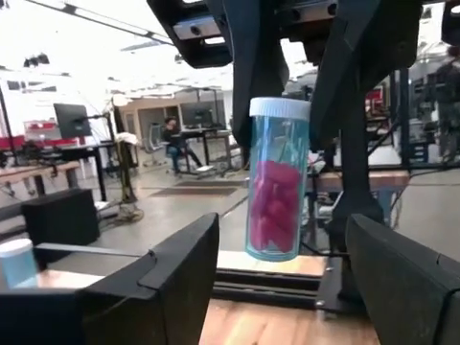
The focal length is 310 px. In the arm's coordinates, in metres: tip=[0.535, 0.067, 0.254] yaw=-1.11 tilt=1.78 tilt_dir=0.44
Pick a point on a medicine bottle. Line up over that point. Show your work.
Medicine bottle: at (278, 179)
Where the gripper would land: (289, 229)
Gap right in the picture ≈ -0.002 m
Gap up in the picture ≈ 0.000 m
Picture right, in the arm's axes = (cos(yaw), sin(yaw)) = (cos(-1.11), sin(-1.11)) = (0.445, -0.896)
Picture up, in the arm's axes = (-sin(yaw), cos(yaw)) = (0.896, 0.445)
Move = gap right · picture right + gap up · picture up = -0.002 · (0.445, -0.896) + 0.000 · (0.896, 0.445) = (-0.001, 0.002) m
New position = tip + move = (0.535, 0.067) + (-0.001, 0.002) = (0.534, 0.069) m
Length of the move = √((-0.001)² + 0.002²) = 0.002 m
Already lined up (within 0.02 m)? 0.002 < 0.02, so yes
